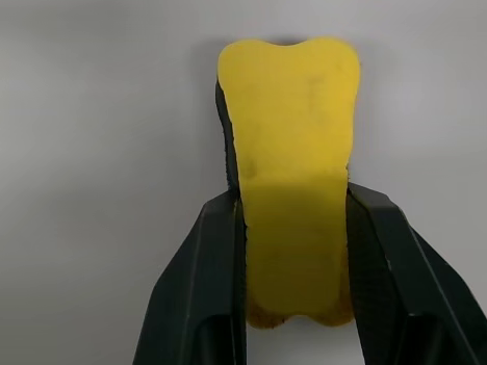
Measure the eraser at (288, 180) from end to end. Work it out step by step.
Physical size ~ 6.0 cm
Endpoints: (288, 44), (288, 318)
Apparent size = 318 - 44 = 274 px
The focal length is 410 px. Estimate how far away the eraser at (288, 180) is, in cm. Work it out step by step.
Distance = focal length * physical size / apparent size = 410 * 6.0 / 274 = 9.0 cm
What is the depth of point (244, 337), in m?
0.070
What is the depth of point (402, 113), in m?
0.106
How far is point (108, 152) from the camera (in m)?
0.102
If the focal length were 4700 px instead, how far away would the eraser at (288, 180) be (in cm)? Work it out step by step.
Distance = focal length * physical size / apparent size = 4700 * 6.0 / 274 = 102.9 cm
